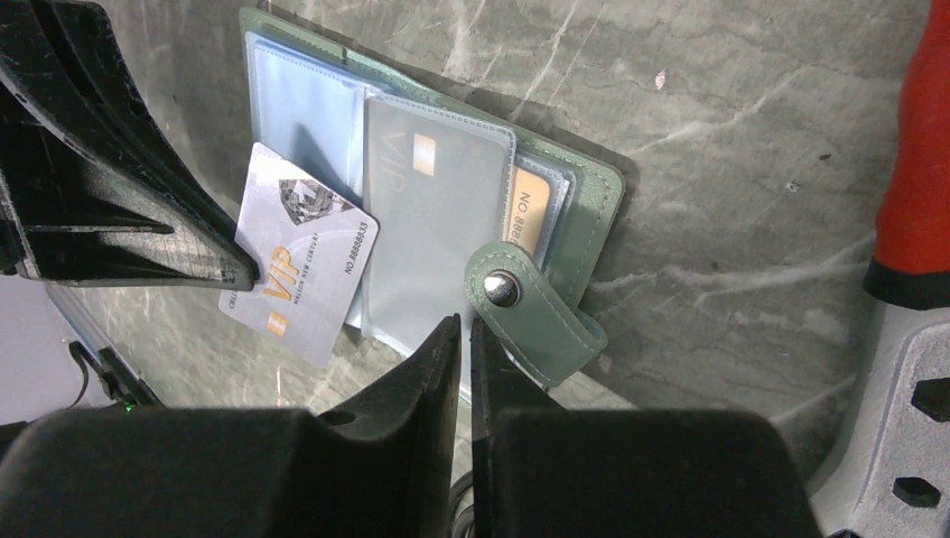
gripper tip distance to the green card holder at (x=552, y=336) ... 3.3 cm
the thin credit card at (x=308, y=232) lateral side vs the fingertips ... Left
end effector to the thin credit card at (x=308, y=232) axial ... 4.7 cm
